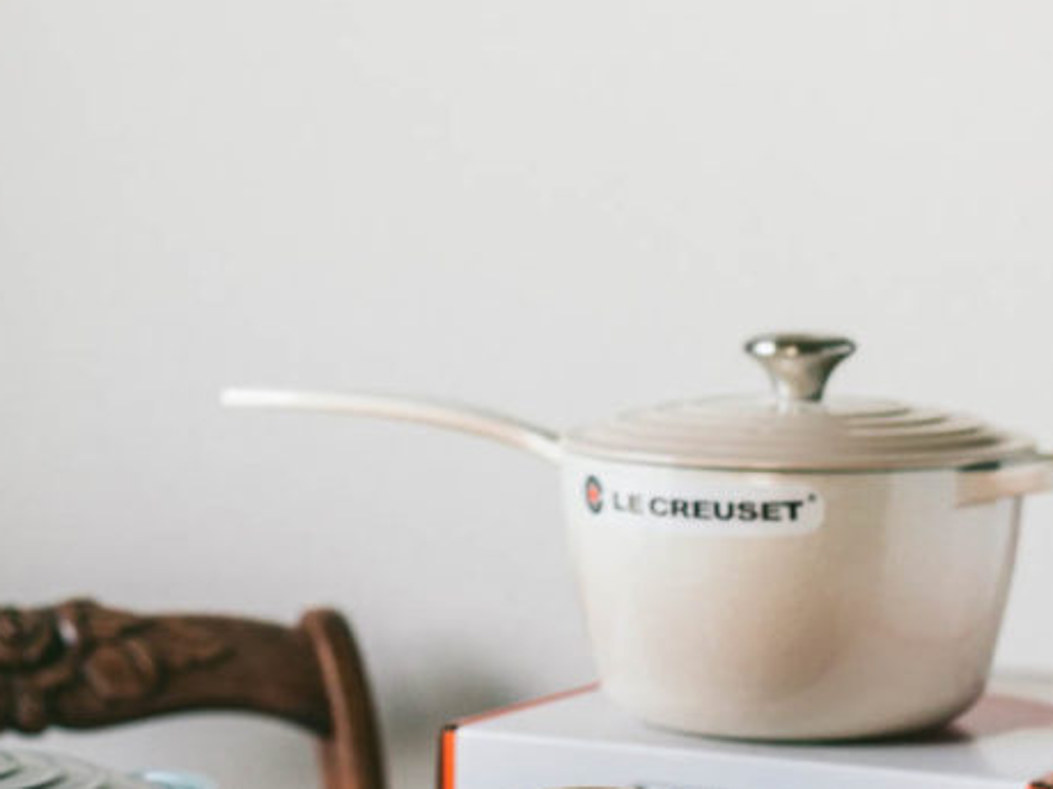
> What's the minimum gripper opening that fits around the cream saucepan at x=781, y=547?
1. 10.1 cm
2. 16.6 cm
2. 16.6 cm
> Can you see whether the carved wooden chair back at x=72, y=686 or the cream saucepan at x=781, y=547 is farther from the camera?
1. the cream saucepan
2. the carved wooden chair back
2. the carved wooden chair back
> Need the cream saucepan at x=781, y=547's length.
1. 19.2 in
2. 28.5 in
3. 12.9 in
3. 12.9 in
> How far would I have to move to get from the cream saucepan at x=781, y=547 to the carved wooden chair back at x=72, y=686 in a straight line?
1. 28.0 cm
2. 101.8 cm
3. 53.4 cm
2. 101.8 cm
